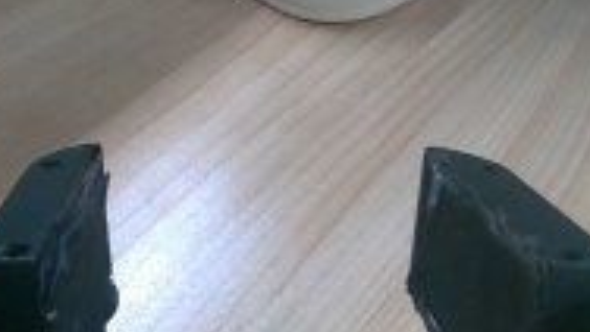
What's the depth of pixel column 331, row 70 in this frame?

In camera coordinates, pixel column 331, row 70 has a depth of 9.6 inches.

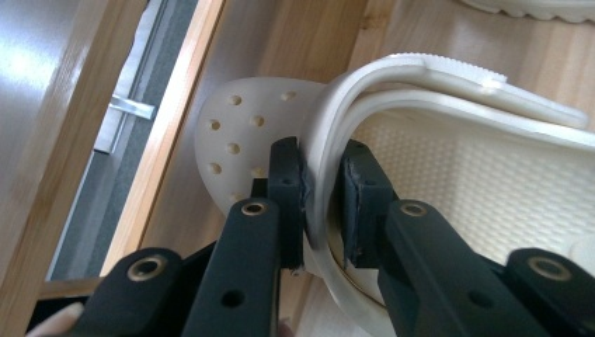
What's the depth of pixel column 337, row 287 in this frame?

In camera coordinates, pixel column 337, row 287 has a depth of 4.1 inches.

